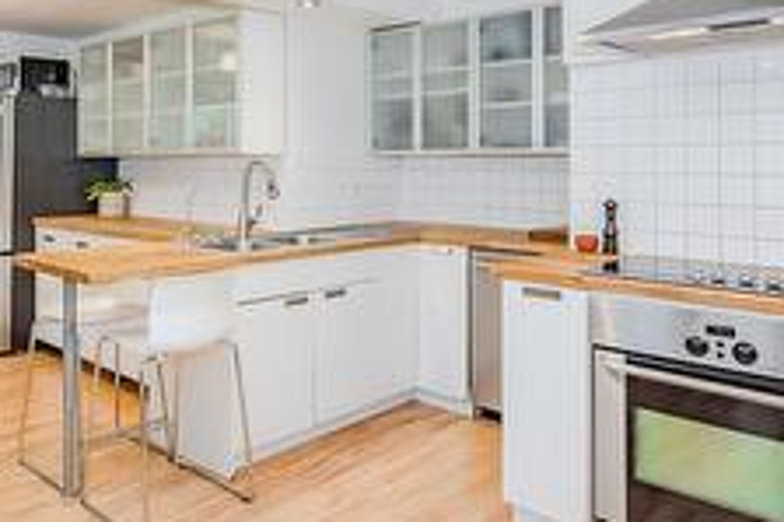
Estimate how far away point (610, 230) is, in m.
2.90
